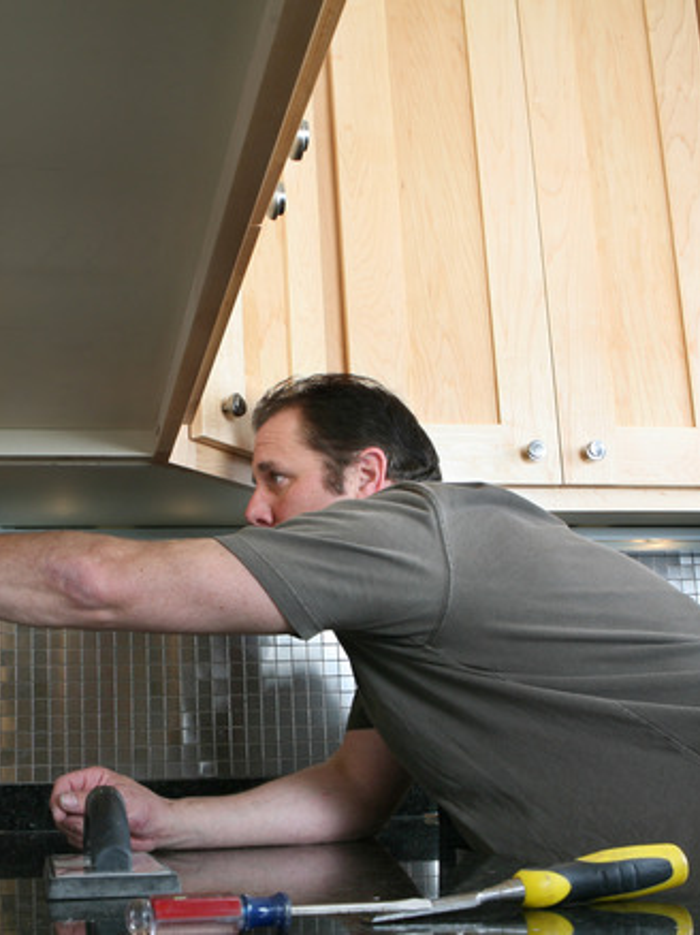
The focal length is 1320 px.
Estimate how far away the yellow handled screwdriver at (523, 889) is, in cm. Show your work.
Edges: (376, 915), (688, 875)
Actual span across the line of sight ≈ 19.5 cm
Apparent span = √((688 - 376)² + (915 - 875)²) = 315 px
Depth = focal length · actual span / apparent span = 1320 · 19.5 / 315 = 81.7 cm
